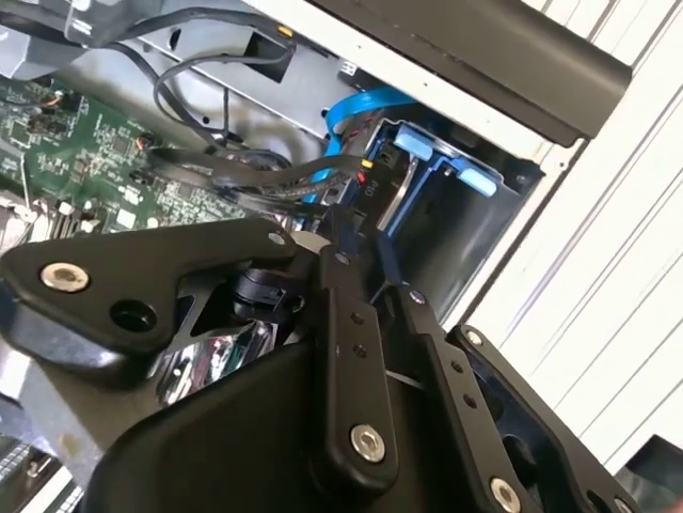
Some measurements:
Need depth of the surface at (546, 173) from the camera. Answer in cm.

roughly 16.4 cm

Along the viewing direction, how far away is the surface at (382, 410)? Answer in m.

roughly 0.072 m

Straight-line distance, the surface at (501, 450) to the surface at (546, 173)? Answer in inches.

roughly 4.9 in

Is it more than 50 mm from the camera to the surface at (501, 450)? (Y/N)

Y

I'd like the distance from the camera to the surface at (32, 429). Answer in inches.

roughly 2.7 in

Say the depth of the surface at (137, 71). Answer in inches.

roughly 12.4 in

